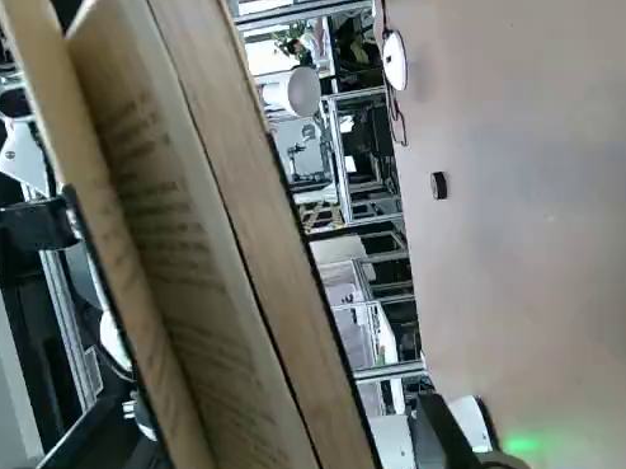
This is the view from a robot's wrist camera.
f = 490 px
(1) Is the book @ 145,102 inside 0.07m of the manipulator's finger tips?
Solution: no
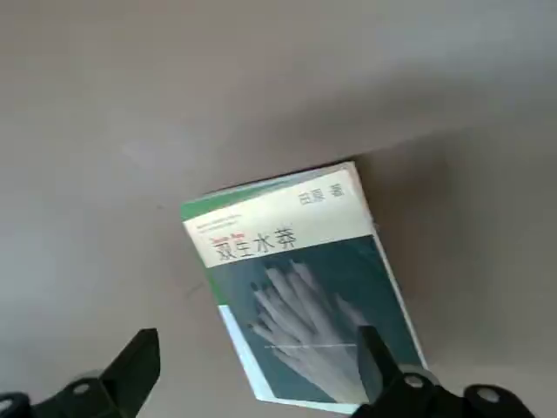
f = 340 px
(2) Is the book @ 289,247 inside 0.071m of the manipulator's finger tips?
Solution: no
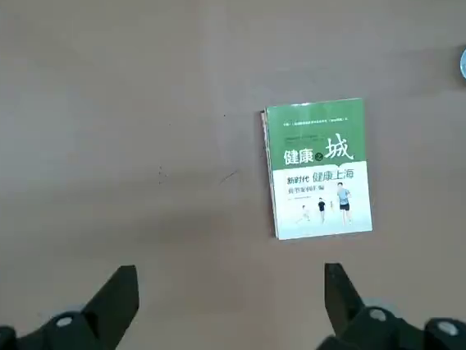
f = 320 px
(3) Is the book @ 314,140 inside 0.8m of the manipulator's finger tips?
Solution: yes
